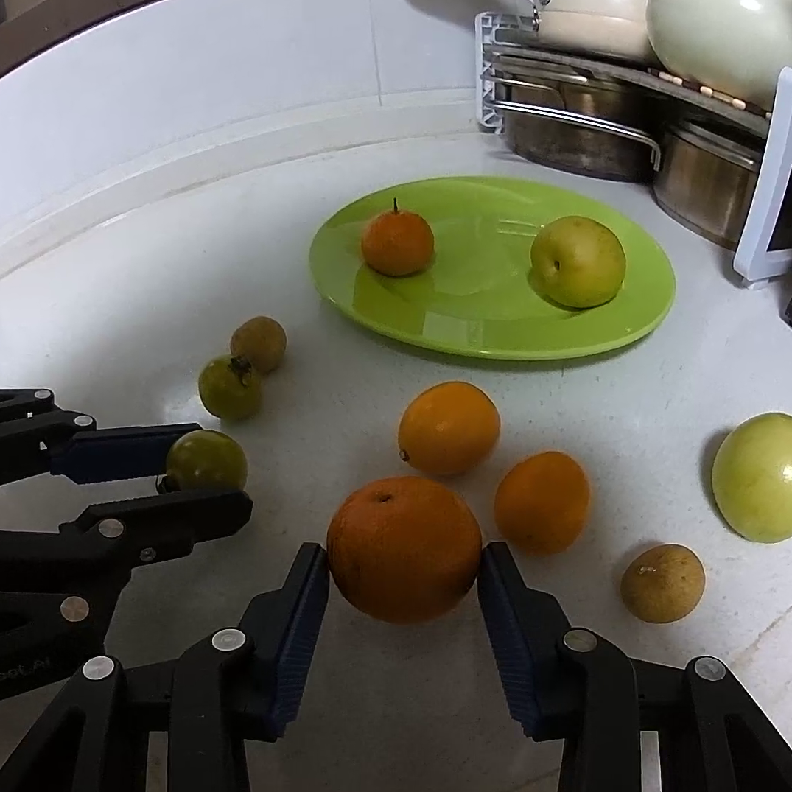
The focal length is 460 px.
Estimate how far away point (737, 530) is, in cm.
13.9
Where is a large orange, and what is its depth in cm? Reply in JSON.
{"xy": [402, 541], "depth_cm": 10.4}
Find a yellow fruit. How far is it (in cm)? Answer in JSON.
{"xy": [545, 495], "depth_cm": 13.4}
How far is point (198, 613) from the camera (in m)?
0.140
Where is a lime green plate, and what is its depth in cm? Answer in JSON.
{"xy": [476, 305], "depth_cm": 23.1}
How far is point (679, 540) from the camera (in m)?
0.145
